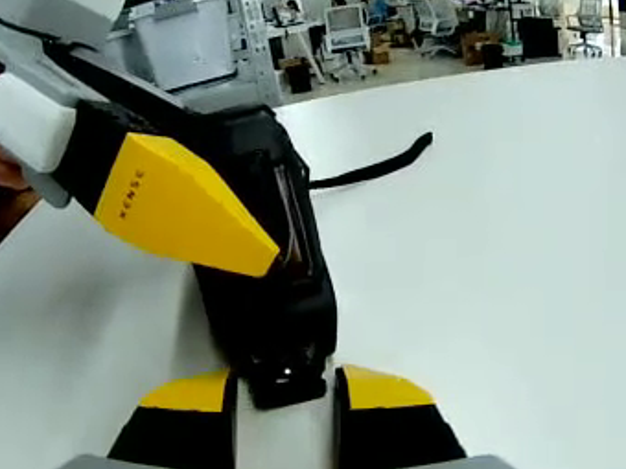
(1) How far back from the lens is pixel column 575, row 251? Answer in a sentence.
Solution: Pixel column 575, row 251 sits 15.8 cm from the camera.
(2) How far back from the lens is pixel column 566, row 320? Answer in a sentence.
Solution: Pixel column 566, row 320 sits 12.7 cm from the camera.
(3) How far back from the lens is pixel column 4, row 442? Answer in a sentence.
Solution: Pixel column 4, row 442 sits 10.6 cm from the camera.
